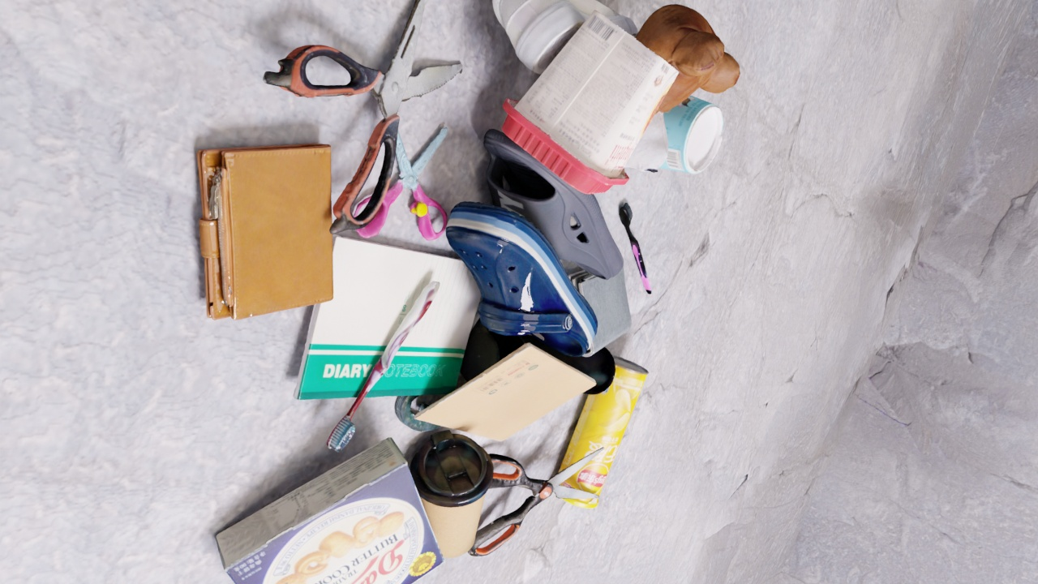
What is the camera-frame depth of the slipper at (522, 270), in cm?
75.5
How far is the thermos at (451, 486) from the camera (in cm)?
84.8
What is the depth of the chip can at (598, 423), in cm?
106.8
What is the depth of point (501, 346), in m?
0.865
